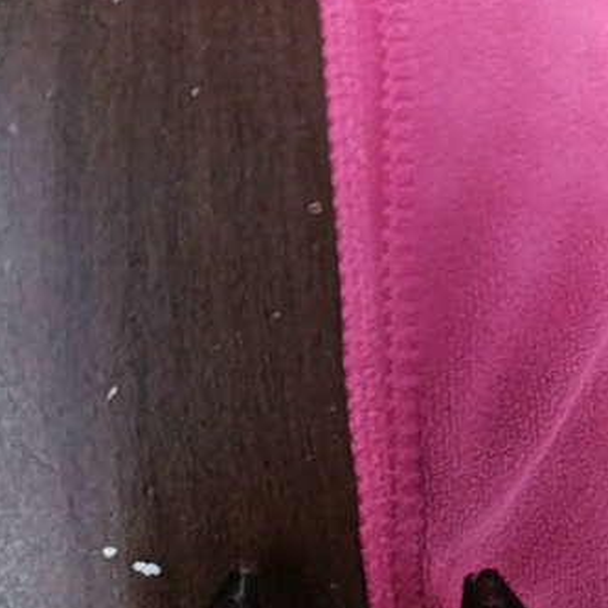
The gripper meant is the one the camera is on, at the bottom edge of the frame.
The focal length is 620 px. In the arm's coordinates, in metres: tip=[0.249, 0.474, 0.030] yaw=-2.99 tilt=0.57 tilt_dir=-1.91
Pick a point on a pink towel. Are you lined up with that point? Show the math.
Pink towel: at (592, 164)
Where the gripper would land: (342, 569)
Gap right in the picture ~ 0.052 m
Gap up in the picture ~ 0.076 m
Picture right, in the arm's axes = (cos(yaw), sin(yaw)) = (cos(-2.99), sin(-2.99)) = (-0.989, -0.151)
Picture up, in the arm's axes = (-sin(yaw), cos(yaw)) = (0.151, -0.989)
Move = gap right * picture right + gap up * picture up = 0.052 * (-0.989, -0.151) + 0.076 * (0.151, -0.989) = (-0.040, -0.083) m
New position = tip + move = (0.249, 0.474) + (-0.040, -0.083) = (0.209, 0.391) m
Length of the move = sqrt((-0.040)**2 + (-0.083)**2) = 0.092 m
Lined up (within 0.02 m)? 0.092 >= 0.02, so no
